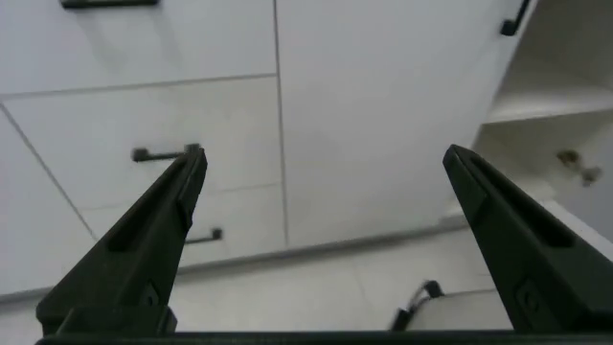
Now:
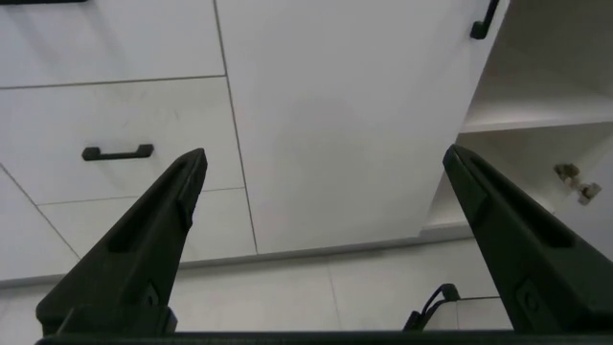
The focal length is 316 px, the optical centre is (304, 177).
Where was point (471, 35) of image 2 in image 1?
[501, 32]
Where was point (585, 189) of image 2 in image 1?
[587, 173]
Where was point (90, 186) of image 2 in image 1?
[132, 188]
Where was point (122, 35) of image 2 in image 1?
[183, 38]
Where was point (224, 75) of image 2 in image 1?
[276, 74]
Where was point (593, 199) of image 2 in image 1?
[595, 182]
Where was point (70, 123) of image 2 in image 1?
[121, 125]
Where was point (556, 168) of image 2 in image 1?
[559, 154]
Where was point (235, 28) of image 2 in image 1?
[291, 29]
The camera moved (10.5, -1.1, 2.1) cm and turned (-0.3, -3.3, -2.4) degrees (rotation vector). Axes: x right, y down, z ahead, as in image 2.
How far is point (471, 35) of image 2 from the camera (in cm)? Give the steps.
Same point in image 1: (501, 32)
Lens distortion: small
With the camera's turn undone = (501, 32) rotated by (0.3, 3.3, 2.4) degrees = (534, 33)
Shift in x = 534 - 471 = 63 px
Pixels from centre = 534 - 304 = 230 px
Depth = (focal length * move right - pixels from centre * move ahead) / shift = (316 * 10.5 - 230 * 2.1) / 63 = (3318 - 483) / 63 = 2835 / 63 = 45.0 cm
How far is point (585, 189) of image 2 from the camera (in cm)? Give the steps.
Same point in image 1: (587, 173)
Lens distortion: small
With the camera's turn undone = (587, 173) rotated by (0.3, 3.3, 2.4) degrees = (622, 184)
Shift in x = 622 - 585 = 37 px
Pixels from centre = 622 - 304 = 318 px
Depth = (focal length * move right - pixels from centre * move ahead) / shift = (316 * 10.5 - 318 * 2.1) / 37 = (3318 - 667.8) / 37 = 2650.2 / 37 = 71.6 cm
